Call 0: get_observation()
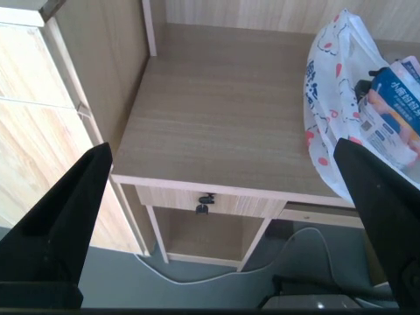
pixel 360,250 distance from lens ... 112.6 centimeters
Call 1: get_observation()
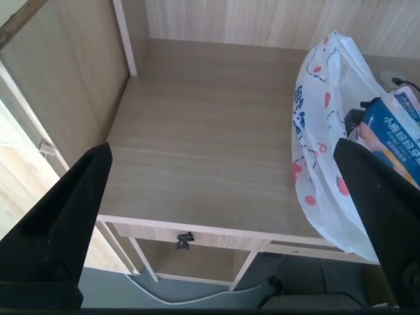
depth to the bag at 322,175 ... 42.2 centimeters
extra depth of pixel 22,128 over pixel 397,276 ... 24.2 centimeters
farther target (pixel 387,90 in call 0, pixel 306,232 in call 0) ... pixel 306,232 in call 0
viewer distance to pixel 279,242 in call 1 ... 51.3 centimeters
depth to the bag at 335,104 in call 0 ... 46.9 centimeters
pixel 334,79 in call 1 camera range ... 43.9 centimeters
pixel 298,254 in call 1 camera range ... 54.9 centimeters
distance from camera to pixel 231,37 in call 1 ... 67.3 centimeters
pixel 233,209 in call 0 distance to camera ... 56.8 centimeters
